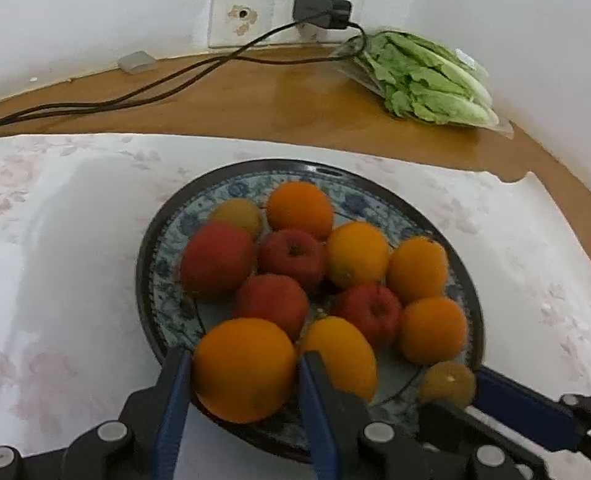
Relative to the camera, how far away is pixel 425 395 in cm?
13.0

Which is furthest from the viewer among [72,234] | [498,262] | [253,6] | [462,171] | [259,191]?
[253,6]

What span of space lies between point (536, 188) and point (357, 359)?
33.3cm

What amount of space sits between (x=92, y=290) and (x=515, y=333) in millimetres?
242

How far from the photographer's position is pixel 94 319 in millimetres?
147

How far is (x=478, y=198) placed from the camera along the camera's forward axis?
0.997ft

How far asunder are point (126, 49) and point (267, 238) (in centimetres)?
30.4

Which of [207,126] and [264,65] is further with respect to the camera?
[264,65]

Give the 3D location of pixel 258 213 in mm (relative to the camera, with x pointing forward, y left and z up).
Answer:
(179, 18, 13)

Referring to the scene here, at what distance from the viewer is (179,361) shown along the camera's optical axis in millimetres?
103

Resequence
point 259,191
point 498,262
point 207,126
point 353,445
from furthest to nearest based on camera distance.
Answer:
point 207,126
point 498,262
point 259,191
point 353,445

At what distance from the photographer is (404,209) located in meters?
0.230

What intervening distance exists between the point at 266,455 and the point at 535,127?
62.6cm

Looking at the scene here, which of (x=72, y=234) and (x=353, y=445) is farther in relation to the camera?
(x=72, y=234)

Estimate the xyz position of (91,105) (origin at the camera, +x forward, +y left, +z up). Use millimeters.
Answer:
(274, 168, 117)

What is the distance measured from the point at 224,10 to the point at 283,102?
0.149 metres

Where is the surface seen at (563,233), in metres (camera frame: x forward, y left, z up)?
(0.303, -0.263, 0.011)

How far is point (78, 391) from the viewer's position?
0.123m

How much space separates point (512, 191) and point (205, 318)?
0.326 metres

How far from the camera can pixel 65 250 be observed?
0.550ft

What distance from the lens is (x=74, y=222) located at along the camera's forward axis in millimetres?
183

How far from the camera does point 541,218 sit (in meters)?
0.313

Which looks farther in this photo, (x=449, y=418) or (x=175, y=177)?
(x=175, y=177)
